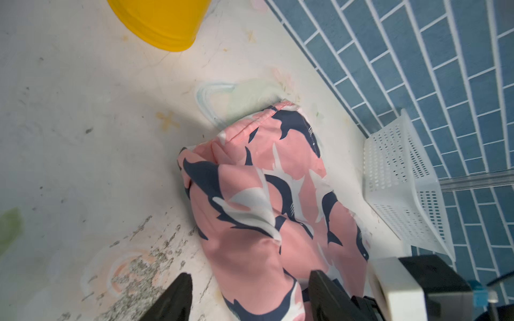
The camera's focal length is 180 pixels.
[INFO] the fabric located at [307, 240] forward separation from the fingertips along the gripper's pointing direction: 0.103 m
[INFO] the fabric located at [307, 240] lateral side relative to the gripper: right
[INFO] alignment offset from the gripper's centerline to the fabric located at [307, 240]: 0.071 m right, then 0.092 m down
